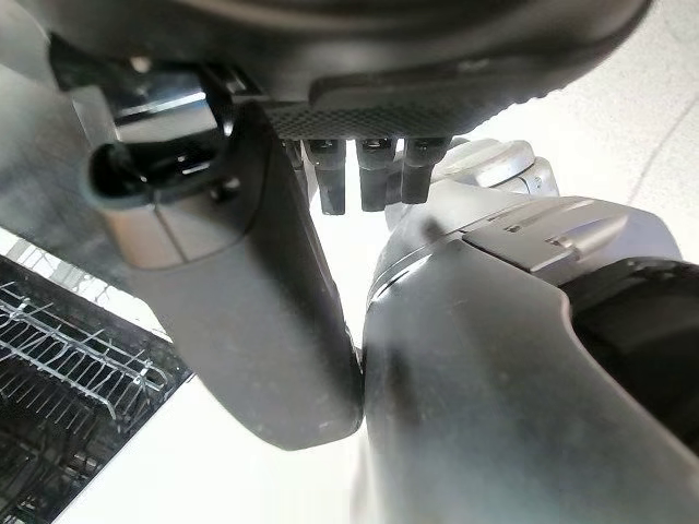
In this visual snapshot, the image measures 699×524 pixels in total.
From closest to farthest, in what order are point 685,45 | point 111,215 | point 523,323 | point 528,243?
1. point 111,215
2. point 523,323
3. point 528,243
4. point 685,45

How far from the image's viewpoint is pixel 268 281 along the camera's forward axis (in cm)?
6.1

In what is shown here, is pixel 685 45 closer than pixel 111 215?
No

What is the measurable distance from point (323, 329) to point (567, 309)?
51 millimetres

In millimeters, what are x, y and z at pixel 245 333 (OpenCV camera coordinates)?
(-21, 12, 67)

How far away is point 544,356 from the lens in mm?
62

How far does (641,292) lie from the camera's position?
0.214ft

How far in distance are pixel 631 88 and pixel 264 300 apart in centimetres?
88.0

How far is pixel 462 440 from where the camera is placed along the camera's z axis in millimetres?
63

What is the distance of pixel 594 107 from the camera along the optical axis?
0.651 meters

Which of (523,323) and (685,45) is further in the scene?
(685,45)

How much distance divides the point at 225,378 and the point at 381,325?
0.047m

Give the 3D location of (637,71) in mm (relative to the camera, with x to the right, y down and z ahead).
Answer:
(551, -385, 625)

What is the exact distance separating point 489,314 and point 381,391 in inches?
1.30

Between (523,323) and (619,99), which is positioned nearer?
(523,323)

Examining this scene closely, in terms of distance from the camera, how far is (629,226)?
9.5cm

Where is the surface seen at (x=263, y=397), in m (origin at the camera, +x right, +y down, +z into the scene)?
(-0.021, 0.031, 0.081)

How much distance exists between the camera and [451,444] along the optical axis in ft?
0.208

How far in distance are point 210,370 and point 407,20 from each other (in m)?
0.073

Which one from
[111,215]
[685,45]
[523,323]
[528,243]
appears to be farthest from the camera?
[685,45]

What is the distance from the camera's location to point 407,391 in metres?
0.078

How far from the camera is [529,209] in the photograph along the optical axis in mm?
119

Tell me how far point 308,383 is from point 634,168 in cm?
88.1
